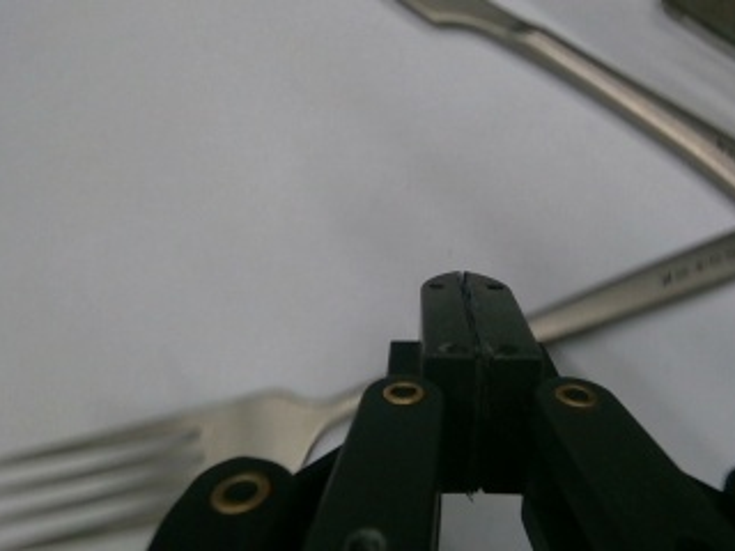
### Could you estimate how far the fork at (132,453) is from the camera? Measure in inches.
4.8 in.

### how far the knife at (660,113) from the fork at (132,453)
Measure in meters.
0.175 m.

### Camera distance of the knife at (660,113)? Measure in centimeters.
14.8 cm.

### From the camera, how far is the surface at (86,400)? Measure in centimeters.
13.0 cm.

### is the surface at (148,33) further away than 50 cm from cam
No.

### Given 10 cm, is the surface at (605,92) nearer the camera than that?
No.

